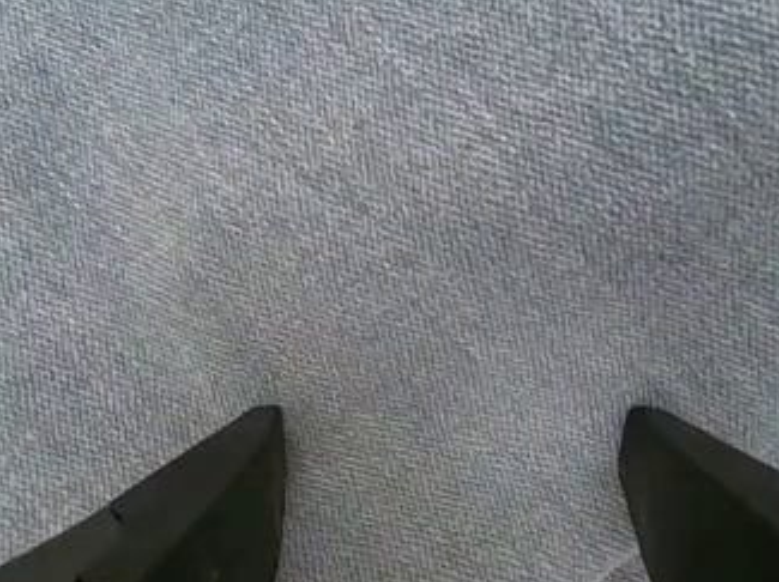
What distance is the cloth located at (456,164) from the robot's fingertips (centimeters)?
3.9
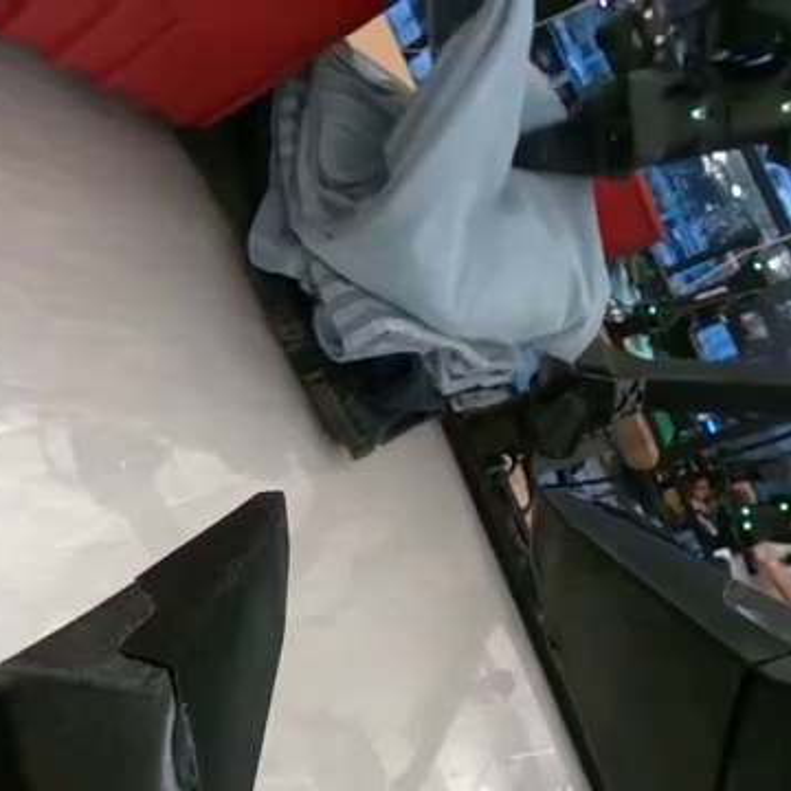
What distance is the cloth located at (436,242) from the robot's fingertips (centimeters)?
33.8
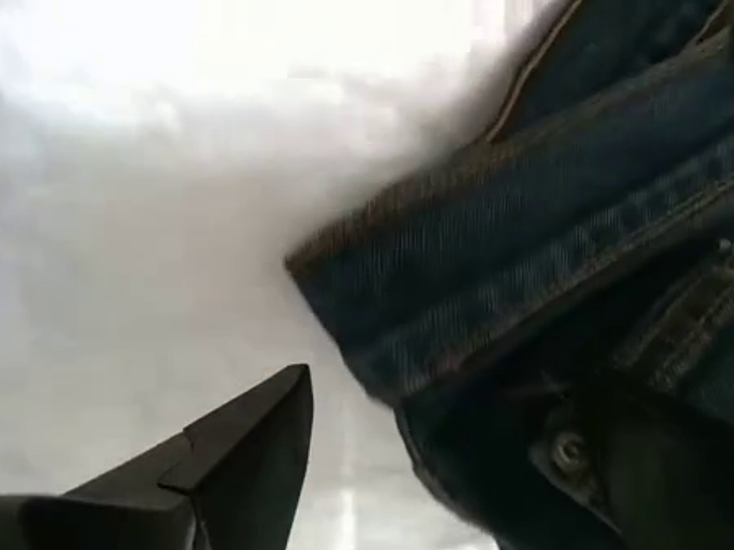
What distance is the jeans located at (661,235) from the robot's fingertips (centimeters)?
6.4
